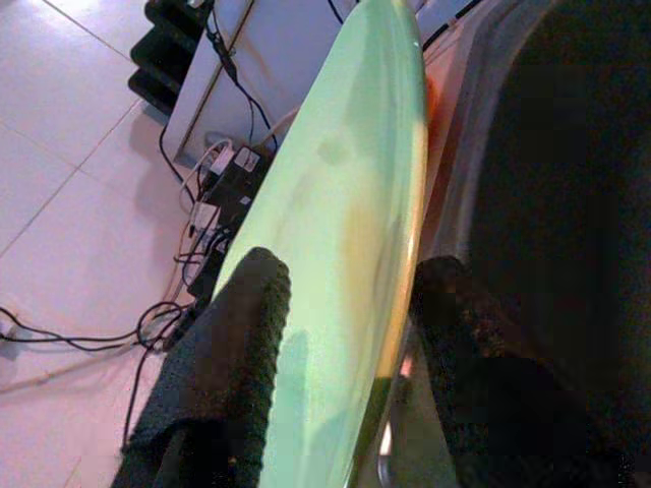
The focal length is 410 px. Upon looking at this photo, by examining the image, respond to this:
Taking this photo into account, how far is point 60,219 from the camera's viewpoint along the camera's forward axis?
0.730 m

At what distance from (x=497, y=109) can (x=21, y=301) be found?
0.746 metres

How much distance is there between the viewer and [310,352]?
168mm

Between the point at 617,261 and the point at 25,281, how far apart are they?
808mm

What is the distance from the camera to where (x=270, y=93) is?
62.5 cm

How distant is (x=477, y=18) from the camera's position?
0.389m

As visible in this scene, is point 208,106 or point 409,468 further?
point 208,106

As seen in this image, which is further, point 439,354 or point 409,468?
point 409,468

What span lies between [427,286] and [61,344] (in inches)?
29.66

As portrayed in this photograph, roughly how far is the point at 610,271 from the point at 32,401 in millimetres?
771

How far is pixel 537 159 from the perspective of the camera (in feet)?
0.941

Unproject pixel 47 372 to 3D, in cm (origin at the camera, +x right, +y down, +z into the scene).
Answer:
(-44.3, 21.3, 64.2)

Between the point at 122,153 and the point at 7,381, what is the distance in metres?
0.451

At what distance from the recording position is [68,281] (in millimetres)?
702

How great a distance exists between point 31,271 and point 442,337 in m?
0.794

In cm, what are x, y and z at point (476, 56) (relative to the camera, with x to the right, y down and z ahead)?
(13.3, -16.0, 34.9)

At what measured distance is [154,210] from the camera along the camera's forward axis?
815 millimetres

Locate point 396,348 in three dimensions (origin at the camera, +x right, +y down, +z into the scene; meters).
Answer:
(0.014, 0.022, 0.080)

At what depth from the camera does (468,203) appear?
9.98 inches

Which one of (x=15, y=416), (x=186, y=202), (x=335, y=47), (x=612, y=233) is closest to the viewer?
(x=335, y=47)

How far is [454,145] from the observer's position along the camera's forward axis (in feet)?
0.988

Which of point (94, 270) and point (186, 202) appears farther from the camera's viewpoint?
point (186, 202)

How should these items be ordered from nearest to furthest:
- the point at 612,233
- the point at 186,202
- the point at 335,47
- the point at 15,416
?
1. the point at 335,47
2. the point at 612,233
3. the point at 15,416
4. the point at 186,202
